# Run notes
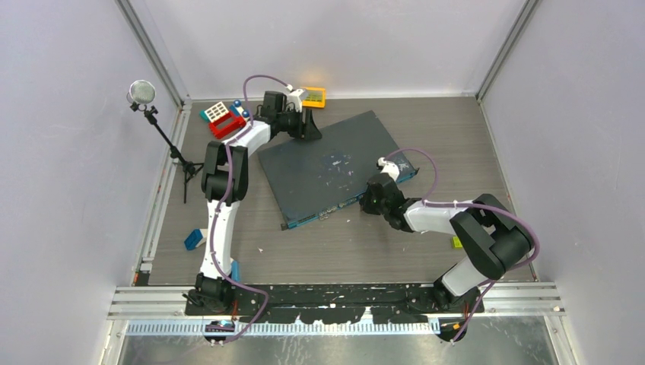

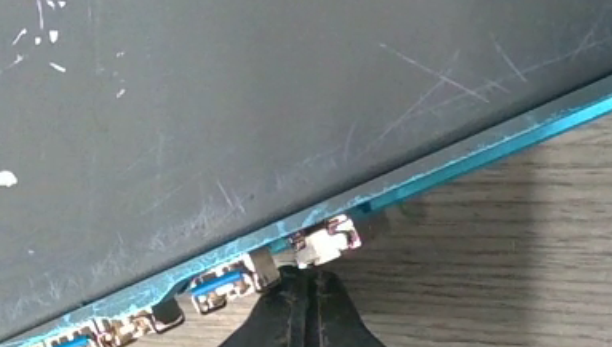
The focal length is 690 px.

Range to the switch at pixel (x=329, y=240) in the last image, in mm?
129 mm
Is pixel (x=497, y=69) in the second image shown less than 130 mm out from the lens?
yes
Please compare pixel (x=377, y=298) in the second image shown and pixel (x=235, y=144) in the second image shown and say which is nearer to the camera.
pixel (x=235, y=144) in the second image shown
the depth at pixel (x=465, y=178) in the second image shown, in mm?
137 mm
